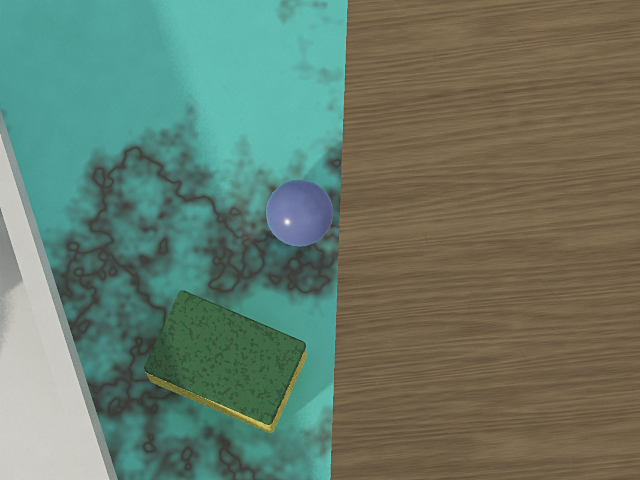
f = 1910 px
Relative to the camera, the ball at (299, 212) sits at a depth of 3.9 ft.
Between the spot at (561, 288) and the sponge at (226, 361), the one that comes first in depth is the sponge at (226, 361).
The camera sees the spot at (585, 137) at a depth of 6.9 ft.
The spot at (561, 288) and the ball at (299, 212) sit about 3.0 ft from each other.
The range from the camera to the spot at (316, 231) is 4.0 ft.
